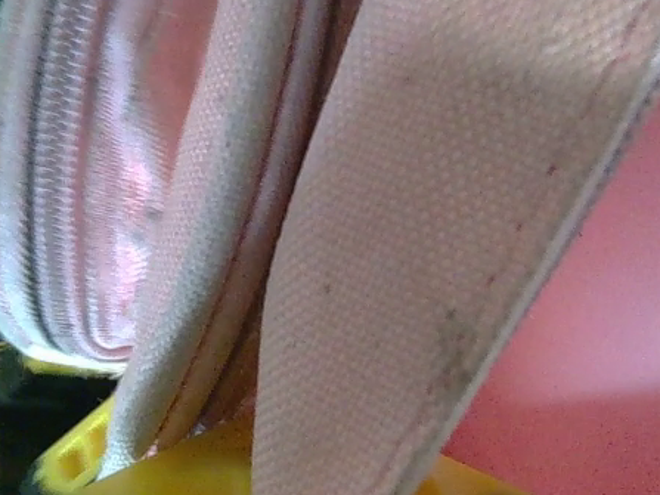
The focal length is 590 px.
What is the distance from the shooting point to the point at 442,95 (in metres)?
0.069

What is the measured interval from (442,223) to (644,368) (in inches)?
7.02

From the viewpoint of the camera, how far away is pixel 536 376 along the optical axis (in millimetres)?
253

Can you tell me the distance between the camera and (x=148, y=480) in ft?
0.224

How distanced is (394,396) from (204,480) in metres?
0.025

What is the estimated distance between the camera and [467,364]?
65mm

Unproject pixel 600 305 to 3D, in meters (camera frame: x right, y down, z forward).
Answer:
(0.097, 0.021, 0.221)

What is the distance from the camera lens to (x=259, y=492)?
0.207 feet

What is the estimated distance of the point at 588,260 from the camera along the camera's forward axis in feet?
0.724

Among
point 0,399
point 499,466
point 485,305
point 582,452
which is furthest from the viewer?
point 499,466

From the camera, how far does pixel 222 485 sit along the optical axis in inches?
2.71

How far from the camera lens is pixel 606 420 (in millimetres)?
229

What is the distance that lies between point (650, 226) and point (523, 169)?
0.159m

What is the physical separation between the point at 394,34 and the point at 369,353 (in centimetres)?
3.9

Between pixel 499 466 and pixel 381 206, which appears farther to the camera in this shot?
pixel 499 466

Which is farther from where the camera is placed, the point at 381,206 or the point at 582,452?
the point at 582,452

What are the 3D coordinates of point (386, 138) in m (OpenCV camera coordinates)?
(0.007, -0.014, 0.073)

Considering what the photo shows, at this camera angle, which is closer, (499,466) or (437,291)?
(437,291)

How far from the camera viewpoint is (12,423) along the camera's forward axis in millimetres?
196

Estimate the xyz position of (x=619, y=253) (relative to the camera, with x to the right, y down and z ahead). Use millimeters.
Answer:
(99, 2, 210)

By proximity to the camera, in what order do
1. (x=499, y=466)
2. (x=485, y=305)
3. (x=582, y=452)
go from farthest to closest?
(x=499, y=466)
(x=582, y=452)
(x=485, y=305)
